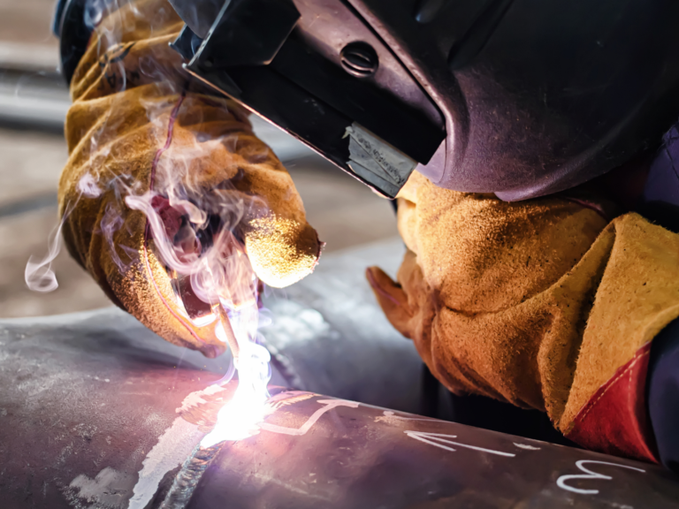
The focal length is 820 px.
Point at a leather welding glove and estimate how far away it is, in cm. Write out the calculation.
Location: (544, 303)
Opposite edges: (370, 268), (655, 333)
Size in pixels = sqrt((655 - 370)^2 + (333 - 268)^2) = 292 px
True size: about 18.0 cm
Depth = focal length * true size / size in pixels = 820 * 18.0 / 292 = 50.5 cm
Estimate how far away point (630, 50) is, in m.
0.449
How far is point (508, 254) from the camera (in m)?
0.519
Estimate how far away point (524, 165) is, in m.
0.487
